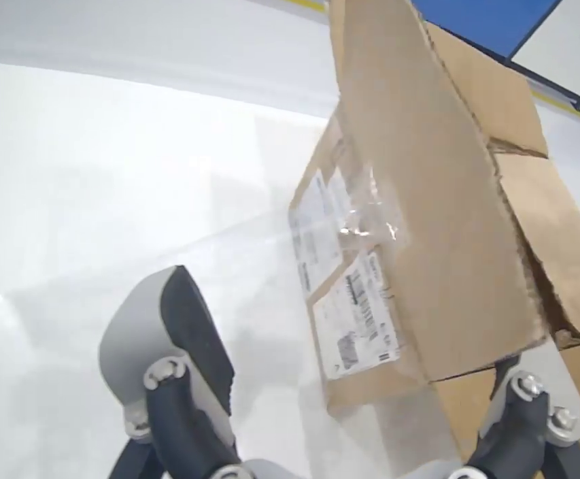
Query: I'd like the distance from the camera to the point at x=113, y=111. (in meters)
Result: I'd say 0.408 m.
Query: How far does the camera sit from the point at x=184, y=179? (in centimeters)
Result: That's 38.8 cm.
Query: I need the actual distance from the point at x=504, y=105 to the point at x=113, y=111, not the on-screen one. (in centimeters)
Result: approx 44.8 cm
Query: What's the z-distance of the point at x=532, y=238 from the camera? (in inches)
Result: The camera is 11.3 in from the point at x=532, y=238.
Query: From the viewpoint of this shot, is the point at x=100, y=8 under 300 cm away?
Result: Yes
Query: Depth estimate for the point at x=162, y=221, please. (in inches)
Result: That's 13.9 in.
